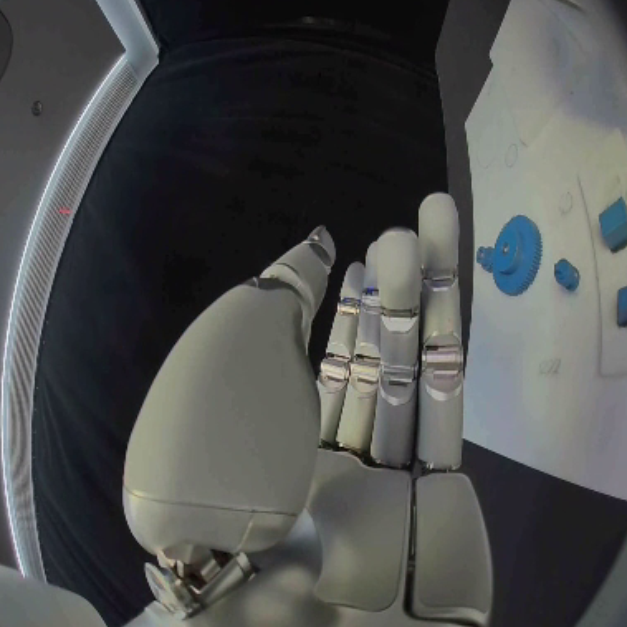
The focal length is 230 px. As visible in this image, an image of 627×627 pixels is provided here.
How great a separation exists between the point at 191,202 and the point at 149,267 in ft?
0.815

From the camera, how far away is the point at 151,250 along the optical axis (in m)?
0.692

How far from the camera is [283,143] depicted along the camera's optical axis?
719mm

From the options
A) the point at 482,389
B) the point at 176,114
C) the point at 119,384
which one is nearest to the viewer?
the point at 482,389

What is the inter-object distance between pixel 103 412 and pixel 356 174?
119.8 centimetres

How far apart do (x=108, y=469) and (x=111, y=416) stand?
0.194 meters

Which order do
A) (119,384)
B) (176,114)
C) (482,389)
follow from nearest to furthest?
1. (482,389)
2. (119,384)
3. (176,114)

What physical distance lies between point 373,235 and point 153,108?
1346 millimetres

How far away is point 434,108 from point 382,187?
17.27 inches

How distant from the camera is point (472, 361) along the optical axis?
22.5 cm

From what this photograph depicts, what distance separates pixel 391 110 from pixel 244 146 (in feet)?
1.904

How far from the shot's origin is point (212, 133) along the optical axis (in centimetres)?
76.0

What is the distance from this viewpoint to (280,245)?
0.658 m

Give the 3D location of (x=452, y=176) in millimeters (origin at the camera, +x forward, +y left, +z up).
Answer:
(338, -255, 197)

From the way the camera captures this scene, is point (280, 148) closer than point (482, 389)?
No

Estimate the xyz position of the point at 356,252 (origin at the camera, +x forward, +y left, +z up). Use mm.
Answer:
(644, -127, 144)

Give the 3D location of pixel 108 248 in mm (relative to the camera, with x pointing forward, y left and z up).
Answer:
(720, 911, 239)

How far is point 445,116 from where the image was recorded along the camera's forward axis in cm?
36.1

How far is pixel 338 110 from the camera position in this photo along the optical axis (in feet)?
2.387

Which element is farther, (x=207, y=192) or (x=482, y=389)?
(x=207, y=192)

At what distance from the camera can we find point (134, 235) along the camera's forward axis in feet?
2.338

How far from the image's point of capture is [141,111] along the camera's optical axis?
2.905ft
